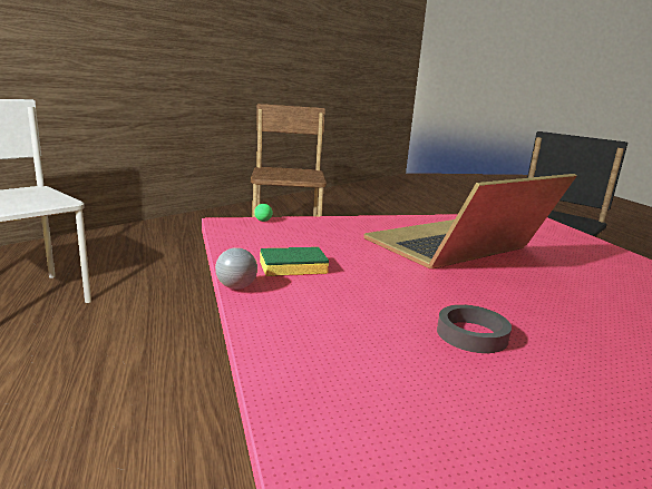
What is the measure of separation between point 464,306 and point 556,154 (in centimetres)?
210.2

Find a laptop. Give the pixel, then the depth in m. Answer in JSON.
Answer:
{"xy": [480, 223], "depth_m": 0.922}

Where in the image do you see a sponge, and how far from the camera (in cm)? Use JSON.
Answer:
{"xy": [293, 261], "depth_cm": 86.2}

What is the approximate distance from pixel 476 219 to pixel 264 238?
1.416 ft

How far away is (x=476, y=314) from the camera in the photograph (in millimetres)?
734

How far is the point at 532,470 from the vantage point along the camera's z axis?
18.06 inches

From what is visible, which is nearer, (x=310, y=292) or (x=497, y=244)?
(x=310, y=292)

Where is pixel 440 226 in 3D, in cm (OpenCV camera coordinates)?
(27.6, -4.3, 119.1)

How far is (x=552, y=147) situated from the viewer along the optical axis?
2.527 meters

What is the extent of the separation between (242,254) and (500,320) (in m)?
0.397

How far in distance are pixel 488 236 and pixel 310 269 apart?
1.211 ft

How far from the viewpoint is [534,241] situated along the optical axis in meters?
1.171

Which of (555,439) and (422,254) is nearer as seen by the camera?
(555,439)

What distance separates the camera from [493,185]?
84.9 cm

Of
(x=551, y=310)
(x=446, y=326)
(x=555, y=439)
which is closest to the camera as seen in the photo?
(x=555, y=439)

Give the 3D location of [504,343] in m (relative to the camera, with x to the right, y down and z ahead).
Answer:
(0.241, 0.134, 0.665)

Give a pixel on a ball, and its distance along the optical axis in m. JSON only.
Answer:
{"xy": [236, 269], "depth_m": 0.762}

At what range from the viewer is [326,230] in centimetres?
114.2

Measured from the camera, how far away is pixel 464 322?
741 millimetres

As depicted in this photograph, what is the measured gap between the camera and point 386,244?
103.8 centimetres
